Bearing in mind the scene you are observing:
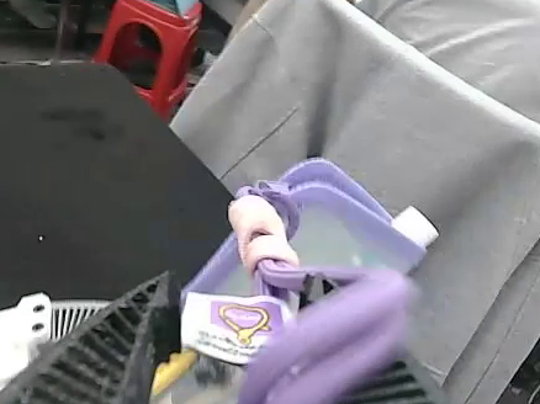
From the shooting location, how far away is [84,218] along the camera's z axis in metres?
0.610

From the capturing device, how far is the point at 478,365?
686 millimetres

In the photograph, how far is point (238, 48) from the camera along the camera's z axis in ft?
2.611

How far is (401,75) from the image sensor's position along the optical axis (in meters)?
0.679

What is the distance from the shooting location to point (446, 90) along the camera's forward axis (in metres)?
0.662

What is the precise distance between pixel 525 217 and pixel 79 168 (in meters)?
0.523

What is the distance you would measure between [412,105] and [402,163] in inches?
2.83

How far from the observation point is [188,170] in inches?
29.67

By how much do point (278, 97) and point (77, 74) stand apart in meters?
0.319

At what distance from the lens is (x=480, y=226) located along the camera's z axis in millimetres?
686

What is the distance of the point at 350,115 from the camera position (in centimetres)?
72.1

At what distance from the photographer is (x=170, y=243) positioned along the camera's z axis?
0.631 m

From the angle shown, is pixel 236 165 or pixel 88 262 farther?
pixel 236 165

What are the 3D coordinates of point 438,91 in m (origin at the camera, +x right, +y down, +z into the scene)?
(0.195, -0.129, 0.667)

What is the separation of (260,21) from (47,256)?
43.8 cm

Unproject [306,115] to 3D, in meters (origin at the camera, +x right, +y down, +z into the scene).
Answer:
(0.049, -0.119, 0.764)

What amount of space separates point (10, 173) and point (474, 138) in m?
0.539

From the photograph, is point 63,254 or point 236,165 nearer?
point 63,254

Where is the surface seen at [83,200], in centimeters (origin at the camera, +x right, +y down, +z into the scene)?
(-21.8, -0.2, 63.2)

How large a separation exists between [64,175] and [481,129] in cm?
49.2
